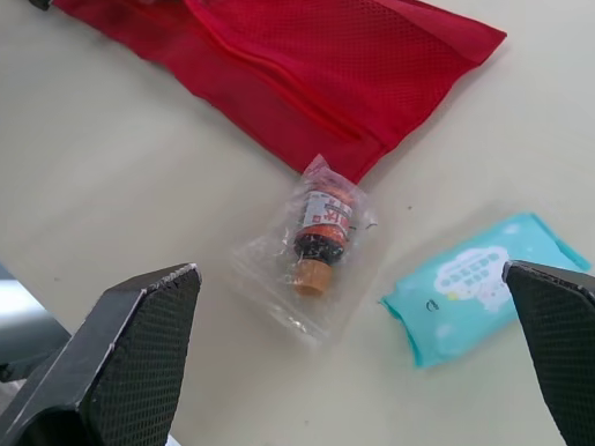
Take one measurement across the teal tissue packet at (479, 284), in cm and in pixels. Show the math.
True size ≈ 9.0 cm
Edges: (406, 334), (554, 234)
Apparent size = √((554 - 406)² + (334 - 234)²) = 179 px
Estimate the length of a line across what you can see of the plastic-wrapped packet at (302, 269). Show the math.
True size ≈ 8.9 cm
Edges: (268, 311), (366, 196)
Apparent size = √((366 - 268)² + (311 - 196)²) = 151 px
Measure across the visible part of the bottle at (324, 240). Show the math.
True size ≈ 2.7 cm
Edges: (297, 233), (346, 246)
Apparent size = √((346 - 297)² + (246 - 233)²) = 51 px
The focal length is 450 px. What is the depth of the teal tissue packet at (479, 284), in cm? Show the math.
Depth = focal length × true size / apparent size = 450 × 9.0 / 179 = 22.6 cm
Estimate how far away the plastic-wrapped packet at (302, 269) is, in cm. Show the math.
Depth = focal length × true size / apparent size = 450 × 8.9 / 151 = 26.5 cm
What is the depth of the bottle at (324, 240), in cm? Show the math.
Depth = focal length × true size / apparent size = 450 × 2.7 / 51 = 23.8 cm
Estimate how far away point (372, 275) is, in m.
0.24
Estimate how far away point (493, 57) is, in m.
0.31
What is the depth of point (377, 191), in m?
0.27
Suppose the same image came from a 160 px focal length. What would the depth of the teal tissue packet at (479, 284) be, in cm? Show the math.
Depth = focal length × true size / apparent size = 160 × 9.0 / 179 = 8.0 cm
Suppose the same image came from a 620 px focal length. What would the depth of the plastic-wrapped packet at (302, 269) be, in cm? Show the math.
Depth = focal length × true size / apparent size = 620 × 8.9 / 151 = 36.5 cm
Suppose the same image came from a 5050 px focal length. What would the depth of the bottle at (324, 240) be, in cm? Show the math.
Depth = focal length × true size / apparent size = 5050 × 2.7 / 51 = 267.4 cm
